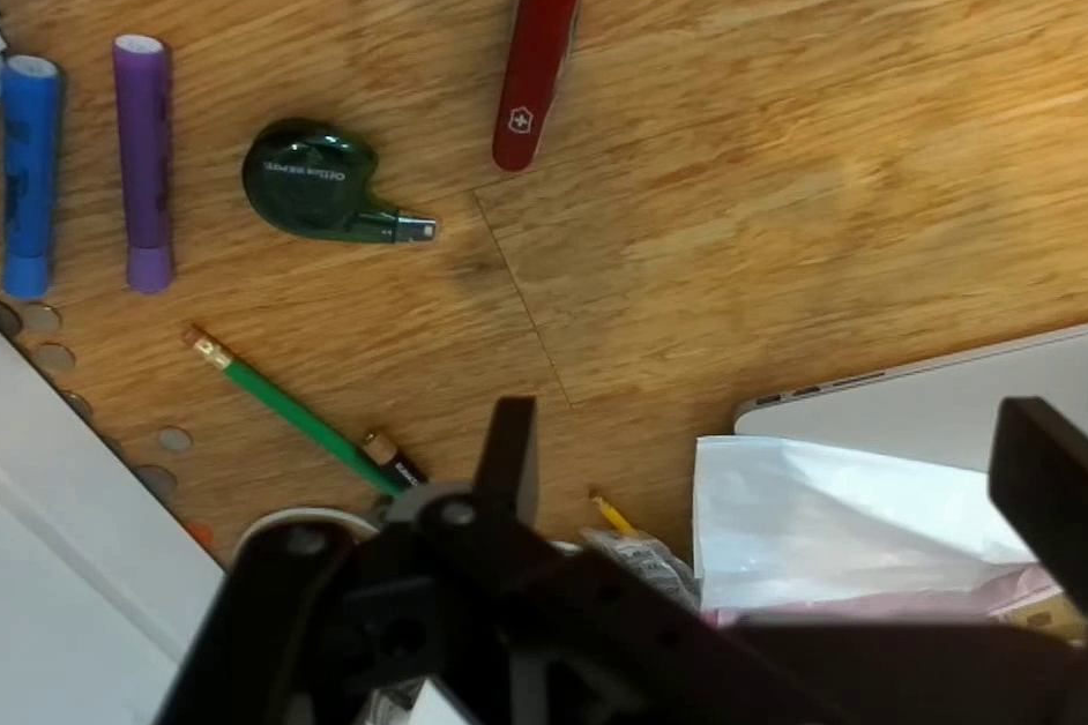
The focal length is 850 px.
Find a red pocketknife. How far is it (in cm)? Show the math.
Pixel: (535, 62)
Edges: (509, 42), (567, 52)
Size in pixels = √((567 − 509)² + (52 − 42)²) = 59 px
Real size ≈ 2.2 cm
Distance from the camera = focal length × real size / size in pixels = 850 × 2.2 / 59 = 31.7 cm
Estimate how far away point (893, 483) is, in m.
0.443
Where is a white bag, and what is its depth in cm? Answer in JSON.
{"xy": [834, 502], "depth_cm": 44.9}
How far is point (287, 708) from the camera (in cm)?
8.2
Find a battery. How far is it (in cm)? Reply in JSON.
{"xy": [394, 461], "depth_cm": 46.3}
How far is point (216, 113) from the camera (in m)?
0.356
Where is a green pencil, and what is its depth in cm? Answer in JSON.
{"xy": [296, 410], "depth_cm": 44.8}
